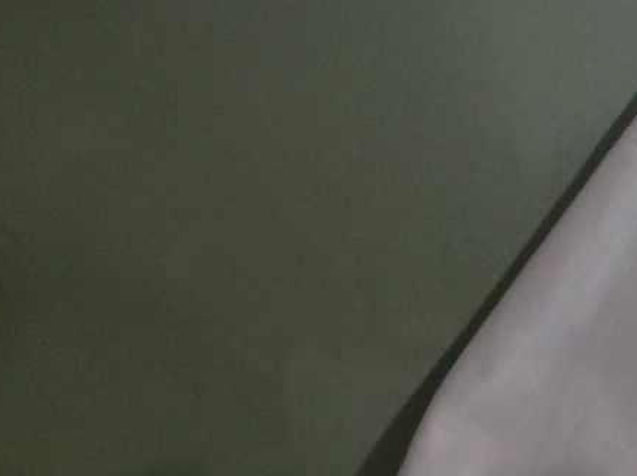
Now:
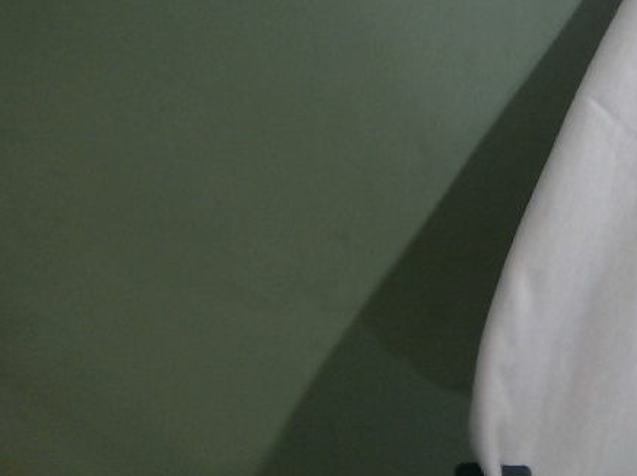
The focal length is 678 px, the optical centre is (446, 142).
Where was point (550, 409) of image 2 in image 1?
out of view
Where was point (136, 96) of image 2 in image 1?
[146, 110]
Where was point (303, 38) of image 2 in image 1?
[342, 63]
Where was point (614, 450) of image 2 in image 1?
out of view
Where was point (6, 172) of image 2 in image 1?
out of view
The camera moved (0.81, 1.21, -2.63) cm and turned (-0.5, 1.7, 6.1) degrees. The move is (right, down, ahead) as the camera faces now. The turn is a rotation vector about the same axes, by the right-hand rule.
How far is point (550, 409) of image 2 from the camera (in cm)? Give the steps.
Match in image 1: out of view, so can't triangulate
Depth ≈ 17.8 cm
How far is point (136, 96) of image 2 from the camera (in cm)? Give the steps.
Match in image 1: (146, 110)
Lens distortion: small
Corrected for the turn = (146, 110) rotated by (0.5, -1.7, -6.1) degrees = (120, 137)
Shift in y = 137 - 96 = 41 px
Pixels from centre = 137 - 142 = -5 px
Depth = (focal length · move down - pixels from centre · move ahead) / shift = (678 · 1.21 - (-5) · (-2.63)) / 41 = (820.38 - 13.15) / 41 = 807.23 / 41 = 19.7 cm
